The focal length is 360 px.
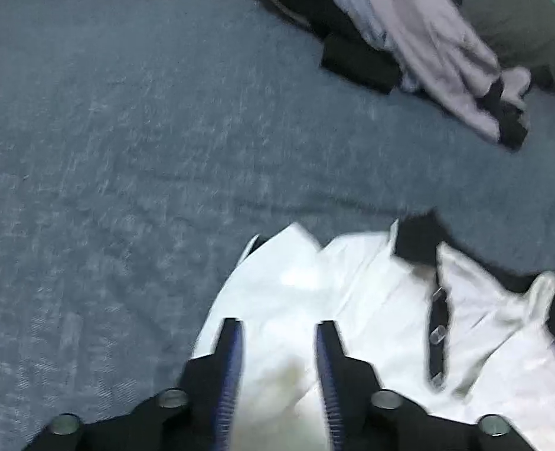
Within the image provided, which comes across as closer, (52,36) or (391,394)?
(391,394)

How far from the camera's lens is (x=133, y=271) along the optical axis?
24.8 centimetres

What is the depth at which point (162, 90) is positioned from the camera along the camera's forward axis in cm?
37.5

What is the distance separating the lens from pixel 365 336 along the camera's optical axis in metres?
0.256

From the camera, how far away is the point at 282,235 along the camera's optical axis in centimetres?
26.8

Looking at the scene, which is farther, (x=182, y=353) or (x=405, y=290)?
(x=405, y=290)

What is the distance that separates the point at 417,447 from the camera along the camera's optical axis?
0.193 feet

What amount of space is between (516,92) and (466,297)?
0.617 metres

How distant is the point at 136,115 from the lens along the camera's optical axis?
34.0 cm

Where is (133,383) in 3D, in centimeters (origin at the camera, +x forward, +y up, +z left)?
(20.5, -10.0, 9.2)

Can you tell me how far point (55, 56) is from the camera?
0.371 m

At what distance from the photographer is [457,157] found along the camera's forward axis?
1.523ft

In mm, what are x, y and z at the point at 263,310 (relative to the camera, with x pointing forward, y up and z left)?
(236, -56, 9)

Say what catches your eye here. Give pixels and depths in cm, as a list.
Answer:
- polo shirt (395,303): 27.5 cm

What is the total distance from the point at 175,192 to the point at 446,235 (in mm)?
253

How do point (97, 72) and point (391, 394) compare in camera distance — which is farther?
point (97, 72)

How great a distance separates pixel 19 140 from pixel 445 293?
42.0cm

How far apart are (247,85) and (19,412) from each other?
0.400m
